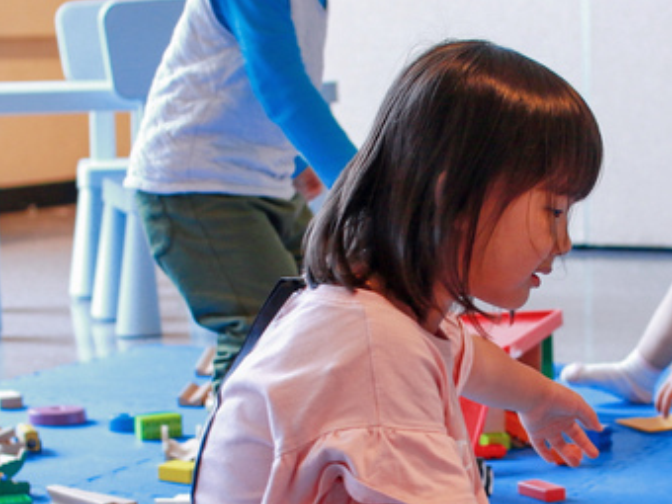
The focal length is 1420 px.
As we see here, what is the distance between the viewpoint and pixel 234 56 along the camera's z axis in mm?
2040

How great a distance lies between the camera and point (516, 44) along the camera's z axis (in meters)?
4.19

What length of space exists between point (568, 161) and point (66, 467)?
1.08 meters

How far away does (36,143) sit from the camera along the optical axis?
5.55 meters

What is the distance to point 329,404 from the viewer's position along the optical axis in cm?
102

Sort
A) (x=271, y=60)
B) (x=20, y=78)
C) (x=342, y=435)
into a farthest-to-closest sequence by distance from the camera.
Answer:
(x=20, y=78)
(x=271, y=60)
(x=342, y=435)

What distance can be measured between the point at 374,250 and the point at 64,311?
7.63ft

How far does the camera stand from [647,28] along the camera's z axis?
399cm

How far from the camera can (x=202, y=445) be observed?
3.75 ft

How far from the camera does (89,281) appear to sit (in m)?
3.52

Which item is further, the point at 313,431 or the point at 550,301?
the point at 550,301

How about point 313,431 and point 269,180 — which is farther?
point 269,180

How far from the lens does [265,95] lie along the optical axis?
1897 millimetres

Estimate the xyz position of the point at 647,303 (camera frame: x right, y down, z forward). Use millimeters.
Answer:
(703, 114, 3170)

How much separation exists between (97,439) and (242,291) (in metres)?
0.32

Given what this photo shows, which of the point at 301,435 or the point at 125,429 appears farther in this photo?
the point at 125,429

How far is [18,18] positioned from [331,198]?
14.6ft

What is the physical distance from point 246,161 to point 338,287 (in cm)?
101

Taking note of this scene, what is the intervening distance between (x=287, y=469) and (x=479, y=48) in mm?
352

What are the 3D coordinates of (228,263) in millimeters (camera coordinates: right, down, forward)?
(-150, 18, 2035)

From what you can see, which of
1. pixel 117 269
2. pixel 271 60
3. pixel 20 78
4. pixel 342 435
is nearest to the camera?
pixel 342 435

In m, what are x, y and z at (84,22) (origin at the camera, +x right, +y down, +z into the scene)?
(-0.57, -0.52, 3.41)

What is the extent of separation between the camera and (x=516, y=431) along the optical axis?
2022 mm
